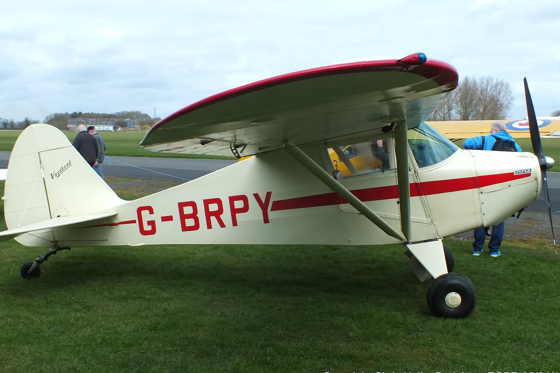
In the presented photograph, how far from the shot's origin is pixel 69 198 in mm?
5319

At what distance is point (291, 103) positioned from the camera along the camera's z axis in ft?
9.37

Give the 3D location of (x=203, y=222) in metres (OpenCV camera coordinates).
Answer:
(-0.90, 0.42, 4.92)

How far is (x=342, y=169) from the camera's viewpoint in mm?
4645

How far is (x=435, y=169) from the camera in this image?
4561mm

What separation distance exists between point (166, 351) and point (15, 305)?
2087mm

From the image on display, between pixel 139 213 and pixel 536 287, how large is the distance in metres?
4.82

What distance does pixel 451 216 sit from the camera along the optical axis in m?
4.56

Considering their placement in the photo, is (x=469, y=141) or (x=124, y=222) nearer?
(x=124, y=222)

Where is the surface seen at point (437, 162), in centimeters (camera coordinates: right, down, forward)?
(169, -25, 460)

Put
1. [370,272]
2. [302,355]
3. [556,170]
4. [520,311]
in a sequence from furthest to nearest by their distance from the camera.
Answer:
[556,170], [370,272], [520,311], [302,355]

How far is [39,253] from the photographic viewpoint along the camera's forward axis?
21.9 ft

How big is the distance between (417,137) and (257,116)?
7.45ft

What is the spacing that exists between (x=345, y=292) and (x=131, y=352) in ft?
8.19

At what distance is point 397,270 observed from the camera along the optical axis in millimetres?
5858

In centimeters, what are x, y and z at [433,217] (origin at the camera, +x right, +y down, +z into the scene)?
(163, 33, 454)

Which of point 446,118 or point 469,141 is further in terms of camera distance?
point 446,118

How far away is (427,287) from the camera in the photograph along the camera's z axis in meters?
5.15

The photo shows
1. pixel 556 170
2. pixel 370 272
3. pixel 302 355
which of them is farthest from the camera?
pixel 556 170

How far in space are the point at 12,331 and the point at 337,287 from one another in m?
3.48

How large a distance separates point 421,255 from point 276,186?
1.69 metres

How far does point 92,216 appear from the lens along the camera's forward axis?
5105mm

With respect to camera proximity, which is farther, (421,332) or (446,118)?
(446,118)
